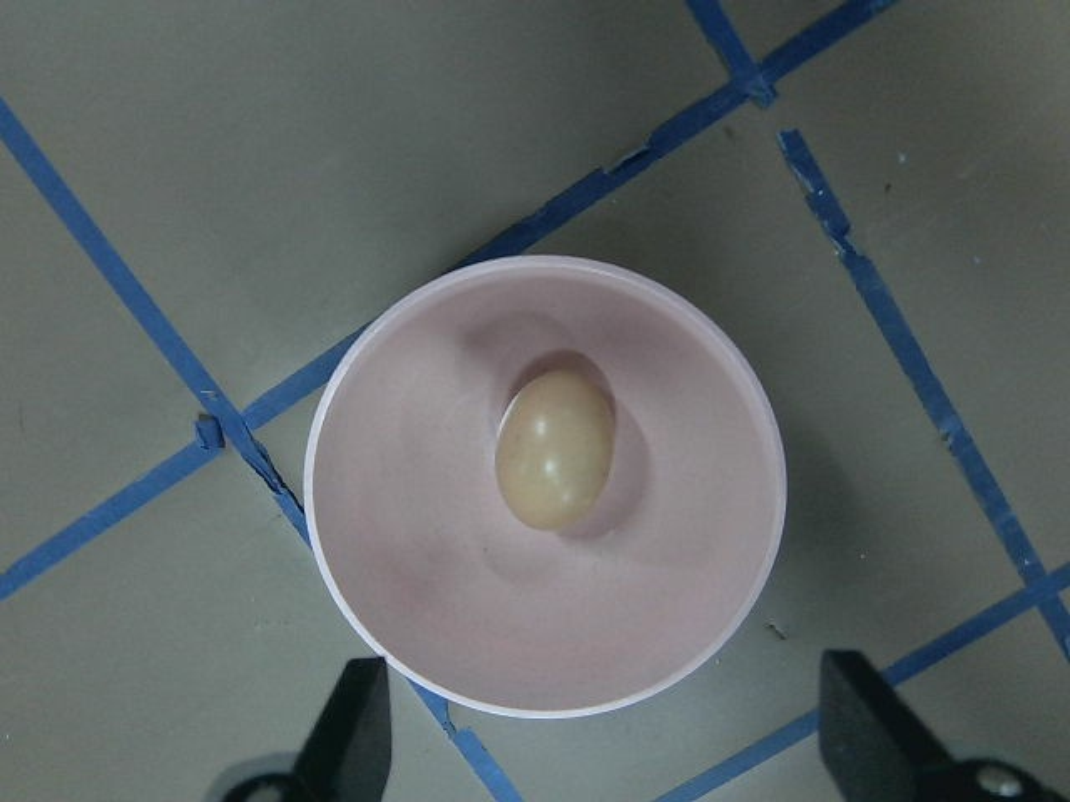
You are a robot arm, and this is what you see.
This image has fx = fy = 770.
how long is the egg at (555, 433) actually, not in the image
Tell me briefly.
The length of the egg at (555, 433) is about 5.7 centimetres.
Checking: how far is the egg at (555, 433) from my camera right now? Tell me briefly.
The estimated depth of the egg at (555, 433) from the camera is 26.5 centimetres.
How far away does the pink bowl at (514, 619) sit from the point where this was shot? Tell me briefly.
Seen from the camera, the pink bowl at (514, 619) lies at a depth of 28.4 centimetres.
Measured side to side, is the pink bowl at (514, 619) larger than 9 centimetres?
Yep.
Could a parallel gripper set to 1.6 centimetres close around the egg at (555, 433)?
Nope.
